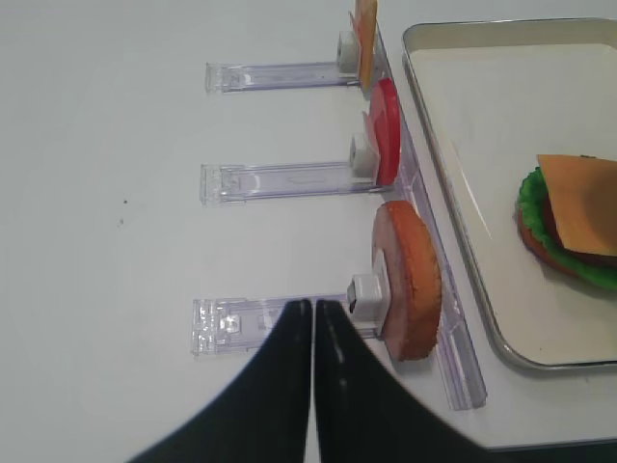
Between the point at (x=573, y=327) and the point at (x=155, y=290), how far is it? I need it in inches.

11.8

Between the point at (x=335, y=122) and the point at (x=28, y=40), how far is it? I need it in inches.

14.9

Between the point at (x=270, y=185) and the point at (x=194, y=158), how far is it? I need it in inches.

3.2

From the camera's point of view, which is nearer: the point at (x=155, y=290) or the point at (x=28, y=40)?

point at (x=155, y=290)

The point at (x=573, y=327) or the point at (x=194, y=158), farther from camera?

point at (x=194, y=158)

Checking: how far is the point at (x=260, y=37) from my camera right now? I need it in inches.

21.5

